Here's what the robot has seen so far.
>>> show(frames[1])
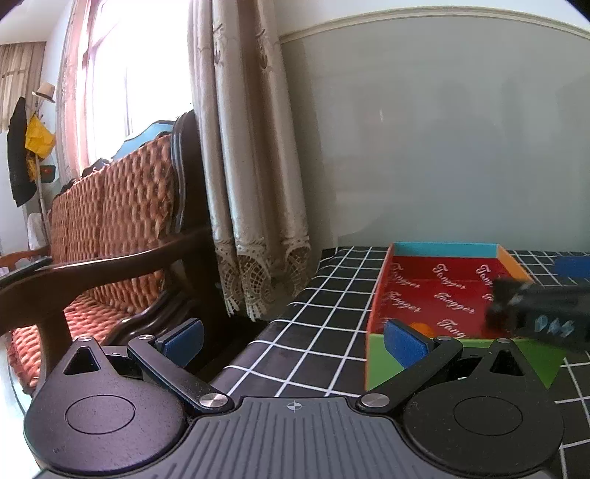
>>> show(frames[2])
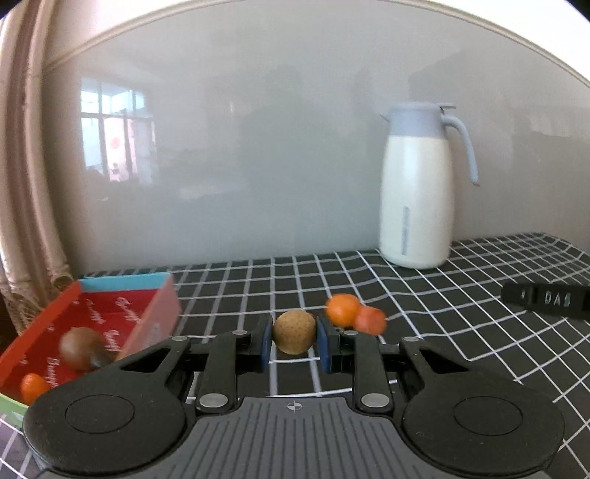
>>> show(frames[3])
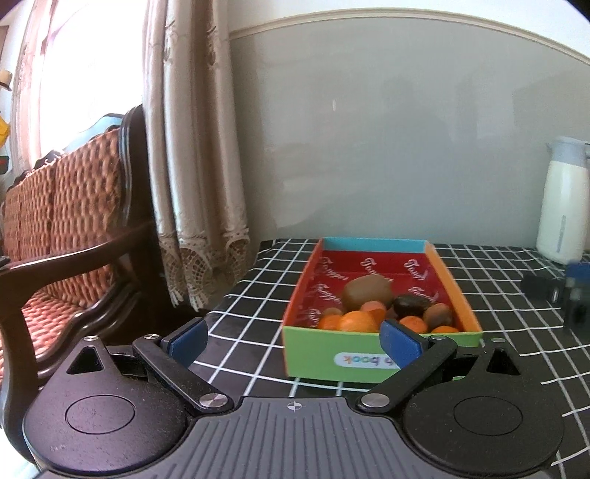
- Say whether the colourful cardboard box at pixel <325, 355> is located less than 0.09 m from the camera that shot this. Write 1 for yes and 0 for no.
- 0
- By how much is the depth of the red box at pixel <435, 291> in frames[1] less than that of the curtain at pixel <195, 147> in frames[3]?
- 0.197 m
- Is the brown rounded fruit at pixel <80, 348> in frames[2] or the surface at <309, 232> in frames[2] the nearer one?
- the brown rounded fruit at pixel <80, 348> in frames[2]
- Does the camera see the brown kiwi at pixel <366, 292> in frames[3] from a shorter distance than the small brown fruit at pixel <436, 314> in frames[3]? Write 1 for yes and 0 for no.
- 0
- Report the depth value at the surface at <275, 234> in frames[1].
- ~0.608 m
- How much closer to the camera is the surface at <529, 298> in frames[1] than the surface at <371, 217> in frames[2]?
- 0.394 m
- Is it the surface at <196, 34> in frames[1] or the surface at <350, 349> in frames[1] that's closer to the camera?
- the surface at <350, 349> in frames[1]
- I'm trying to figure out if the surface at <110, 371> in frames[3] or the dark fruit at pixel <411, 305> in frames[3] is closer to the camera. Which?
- the surface at <110, 371> in frames[3]
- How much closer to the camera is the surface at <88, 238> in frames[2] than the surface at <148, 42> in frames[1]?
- 0.328 m
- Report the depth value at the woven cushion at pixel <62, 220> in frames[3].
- ~0.652 m
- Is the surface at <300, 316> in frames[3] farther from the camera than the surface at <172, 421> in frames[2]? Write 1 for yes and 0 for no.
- 1
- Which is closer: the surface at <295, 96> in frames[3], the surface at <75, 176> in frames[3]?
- the surface at <295, 96> in frames[3]
